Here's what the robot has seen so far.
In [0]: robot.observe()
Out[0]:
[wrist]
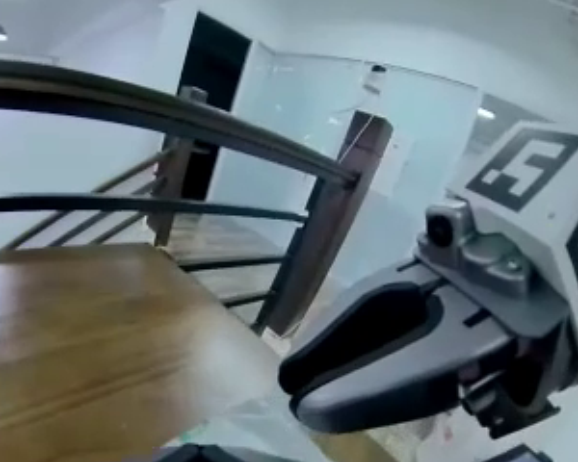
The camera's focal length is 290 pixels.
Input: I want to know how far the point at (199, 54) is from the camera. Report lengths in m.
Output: About 3.37 m
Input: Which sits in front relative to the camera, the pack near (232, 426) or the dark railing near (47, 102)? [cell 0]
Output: The pack
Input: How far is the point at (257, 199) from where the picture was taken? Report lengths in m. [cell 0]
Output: About 4.06 m
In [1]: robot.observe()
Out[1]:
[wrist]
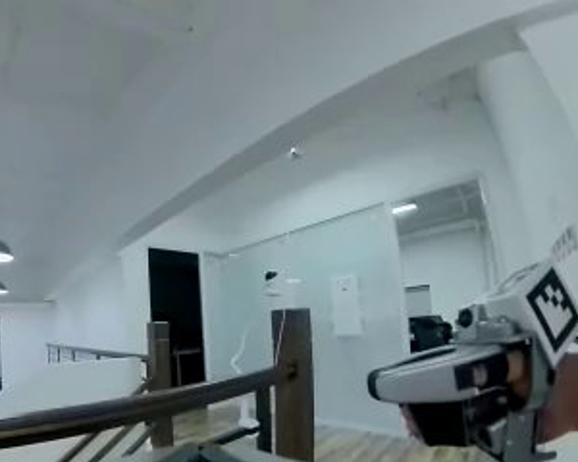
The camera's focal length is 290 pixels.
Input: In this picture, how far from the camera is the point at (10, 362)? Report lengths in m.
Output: About 3.86 m
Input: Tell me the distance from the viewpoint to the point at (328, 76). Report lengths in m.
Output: About 1.41 m
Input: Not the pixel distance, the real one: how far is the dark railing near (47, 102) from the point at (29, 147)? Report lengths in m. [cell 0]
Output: About 1.55 m
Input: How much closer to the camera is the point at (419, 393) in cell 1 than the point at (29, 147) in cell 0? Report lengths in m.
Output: 1.15 m
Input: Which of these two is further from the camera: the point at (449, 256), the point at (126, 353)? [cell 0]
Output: The point at (126, 353)
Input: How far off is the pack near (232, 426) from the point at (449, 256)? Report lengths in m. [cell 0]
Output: About 0.19 m
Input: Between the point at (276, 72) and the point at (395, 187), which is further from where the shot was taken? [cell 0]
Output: The point at (276, 72)
